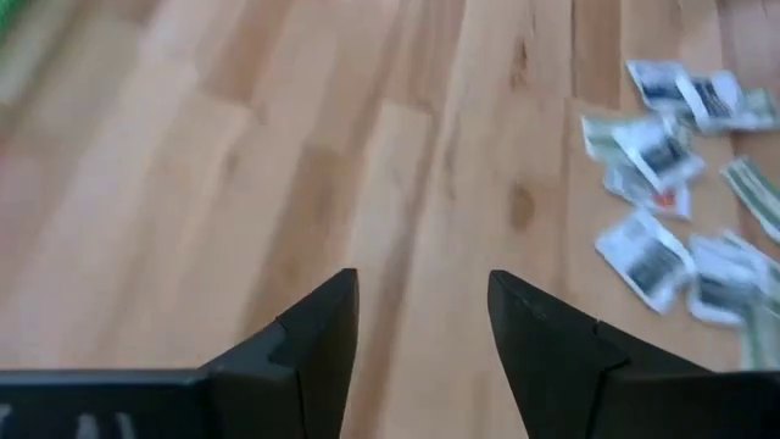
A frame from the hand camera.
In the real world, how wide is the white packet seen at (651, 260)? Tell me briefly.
Somewhere near 2.1 inches.
